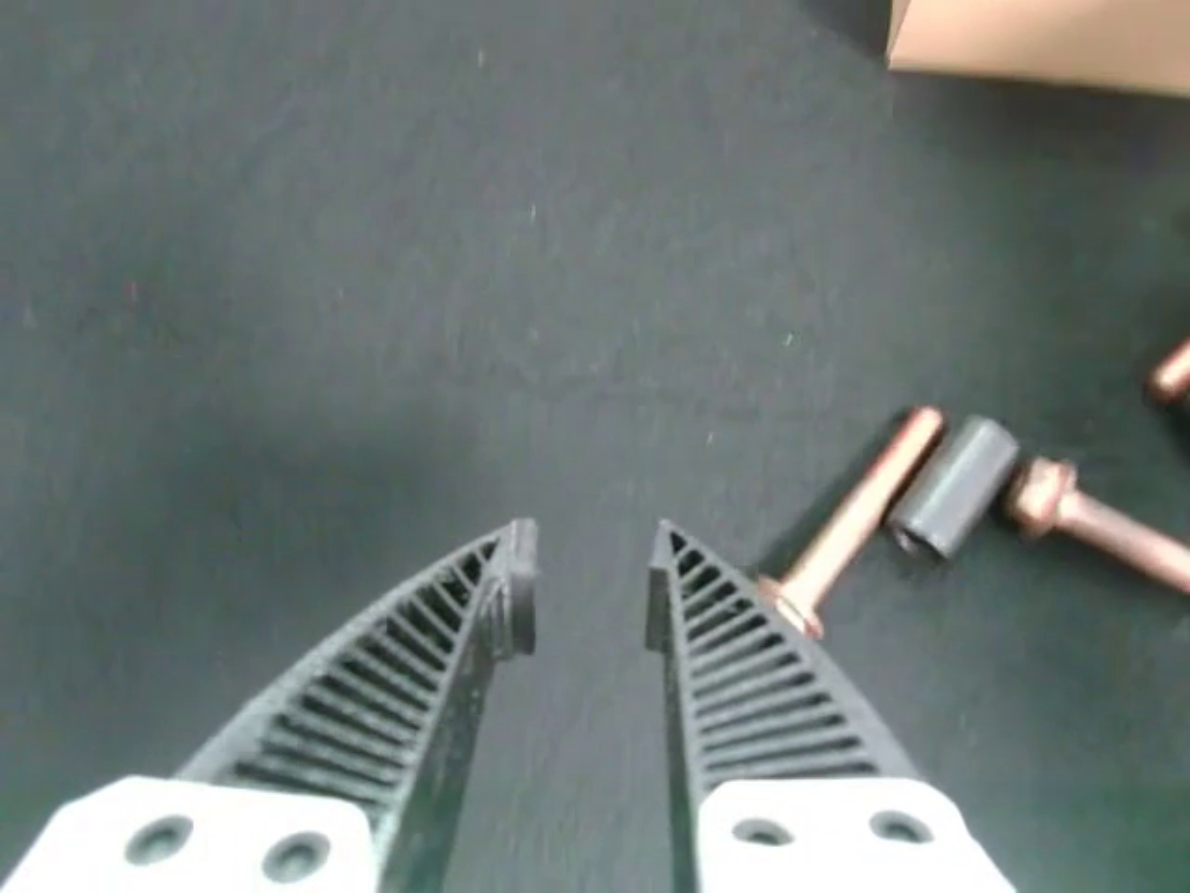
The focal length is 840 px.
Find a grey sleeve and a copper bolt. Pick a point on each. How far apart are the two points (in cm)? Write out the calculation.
Grey sleeve: at (956, 490), depth ≈ 20.4 cm
Copper bolt: at (858, 516), depth ≈ 20.9 cm
Difference in the image plane ≈ 2.3 cm
Depth difference = 20.9 − 20.4 = 0.5 cm
Straight-line distance = √(difference in the image plane² + depth difference²) = √(2.3² + 0.5²) = 2.4 cm
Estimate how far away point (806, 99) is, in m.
0.26
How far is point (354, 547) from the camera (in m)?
0.23
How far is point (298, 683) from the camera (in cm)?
9.1
